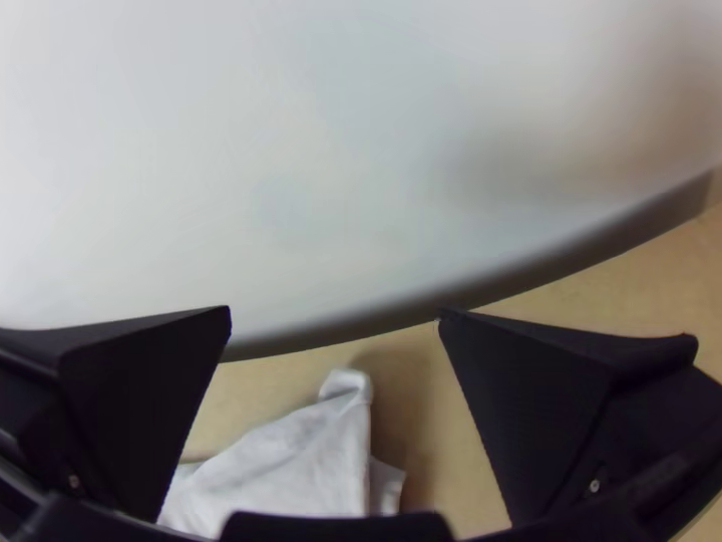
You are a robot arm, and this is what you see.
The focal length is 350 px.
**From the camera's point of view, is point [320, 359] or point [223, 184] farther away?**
Probably point [320, 359].

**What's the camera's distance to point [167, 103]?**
Approximately 5.0 inches.

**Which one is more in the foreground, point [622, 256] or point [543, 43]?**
Closer: point [543, 43]

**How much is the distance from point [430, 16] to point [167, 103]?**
That's roughly 4.9 inches.

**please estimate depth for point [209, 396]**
9.7 inches, roughly.

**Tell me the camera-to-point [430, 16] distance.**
4.4 inches, roughly.

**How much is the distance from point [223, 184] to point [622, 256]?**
Close to 10.1 inches.

